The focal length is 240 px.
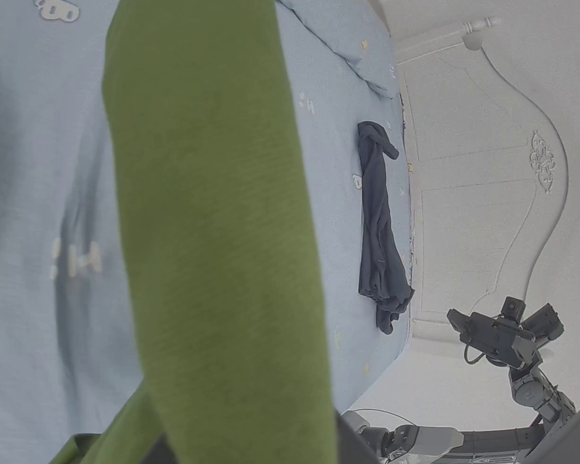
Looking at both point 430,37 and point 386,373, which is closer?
point 386,373

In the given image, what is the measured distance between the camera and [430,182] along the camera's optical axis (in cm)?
96.2

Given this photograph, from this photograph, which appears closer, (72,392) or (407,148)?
(72,392)

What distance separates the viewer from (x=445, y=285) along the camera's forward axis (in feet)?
2.942

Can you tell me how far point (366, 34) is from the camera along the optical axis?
0.571 metres

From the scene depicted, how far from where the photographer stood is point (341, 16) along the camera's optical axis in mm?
483

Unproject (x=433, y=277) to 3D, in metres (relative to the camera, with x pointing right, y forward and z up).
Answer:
(0.585, 0.929, -0.186)

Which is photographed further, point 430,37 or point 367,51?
point 430,37

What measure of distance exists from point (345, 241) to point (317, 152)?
191mm

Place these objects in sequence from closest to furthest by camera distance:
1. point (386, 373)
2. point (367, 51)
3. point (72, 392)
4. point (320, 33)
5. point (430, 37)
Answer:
point (72, 392)
point (320, 33)
point (367, 51)
point (386, 373)
point (430, 37)

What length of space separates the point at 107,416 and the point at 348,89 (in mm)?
768

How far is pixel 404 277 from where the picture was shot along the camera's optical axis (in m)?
0.583

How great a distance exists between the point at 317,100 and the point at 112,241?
0.443 metres

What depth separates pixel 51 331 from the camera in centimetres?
13.4

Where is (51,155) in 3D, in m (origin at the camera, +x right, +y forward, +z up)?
(-0.192, 0.135, 0.061)

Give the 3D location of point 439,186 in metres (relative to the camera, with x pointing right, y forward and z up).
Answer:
(0.625, 0.936, 0.179)

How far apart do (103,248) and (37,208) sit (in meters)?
0.066

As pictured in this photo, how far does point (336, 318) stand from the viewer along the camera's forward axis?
0.481 metres

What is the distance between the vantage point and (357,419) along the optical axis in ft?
1.752

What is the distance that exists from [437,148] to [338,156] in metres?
0.716

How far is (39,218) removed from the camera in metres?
0.131

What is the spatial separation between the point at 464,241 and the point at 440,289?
0.687 ft

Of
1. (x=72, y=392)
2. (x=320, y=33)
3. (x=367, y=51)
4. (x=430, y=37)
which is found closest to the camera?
(x=72, y=392)
